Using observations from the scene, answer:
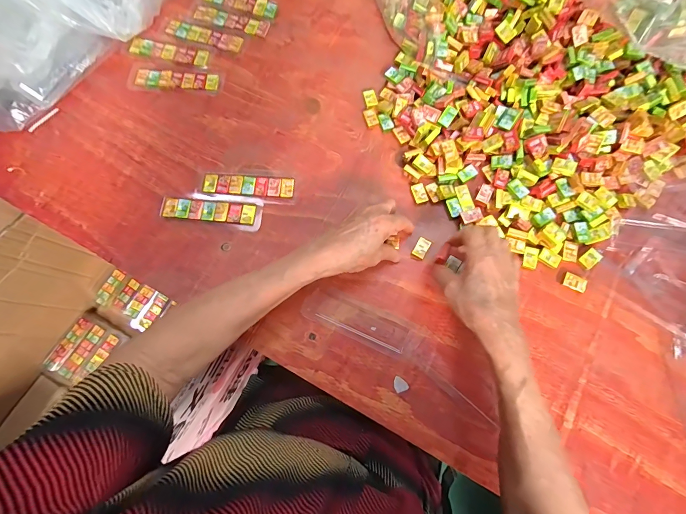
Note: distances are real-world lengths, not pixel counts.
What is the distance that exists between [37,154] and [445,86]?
1.876ft

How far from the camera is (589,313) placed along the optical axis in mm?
399

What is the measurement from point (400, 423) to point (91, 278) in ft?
2.322

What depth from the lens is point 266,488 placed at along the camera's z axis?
256 mm

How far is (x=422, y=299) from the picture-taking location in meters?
0.406

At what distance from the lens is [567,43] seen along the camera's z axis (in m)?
0.451

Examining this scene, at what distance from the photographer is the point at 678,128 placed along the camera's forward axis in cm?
41.4

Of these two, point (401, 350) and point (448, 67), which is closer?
point (401, 350)

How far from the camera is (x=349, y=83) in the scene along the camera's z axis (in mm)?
477

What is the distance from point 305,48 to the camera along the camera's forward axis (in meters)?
0.498

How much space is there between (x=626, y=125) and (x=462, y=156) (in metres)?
0.200

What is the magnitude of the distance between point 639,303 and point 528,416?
240mm

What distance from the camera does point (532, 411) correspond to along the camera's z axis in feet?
0.942

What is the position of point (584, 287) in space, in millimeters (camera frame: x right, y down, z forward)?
(290, 36, 395)

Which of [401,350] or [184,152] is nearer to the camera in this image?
[401,350]

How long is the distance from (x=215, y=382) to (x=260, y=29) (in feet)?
2.005

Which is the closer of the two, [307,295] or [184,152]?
[307,295]

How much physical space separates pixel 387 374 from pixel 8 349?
2.368 feet

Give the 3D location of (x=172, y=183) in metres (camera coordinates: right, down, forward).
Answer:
(-0.232, -0.100, 0.447)

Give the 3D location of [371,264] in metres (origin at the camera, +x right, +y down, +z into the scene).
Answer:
(0.031, 0.008, 0.367)

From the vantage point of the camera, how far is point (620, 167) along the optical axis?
1.361ft
